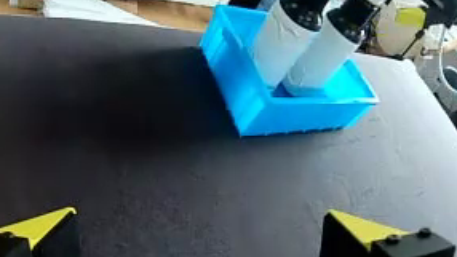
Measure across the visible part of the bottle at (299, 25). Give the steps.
True size ≈ 6.2 cm
Edges: (272, 5), (314, 37)
Apparent size = √((314 - 272)² + (37 - 5)²) = 53 px
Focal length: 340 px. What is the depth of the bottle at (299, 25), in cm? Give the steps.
Distance from the camera = focal length × true size / apparent size = 340 × 6.2 / 53 = 39.8 cm
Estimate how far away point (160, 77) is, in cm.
40.8
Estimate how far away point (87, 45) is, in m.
0.39
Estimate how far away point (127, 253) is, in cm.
25.2
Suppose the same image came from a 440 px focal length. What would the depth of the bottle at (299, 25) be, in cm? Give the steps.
Distance from the camera = focal length × true size / apparent size = 440 × 6.2 / 53 = 51.5 cm
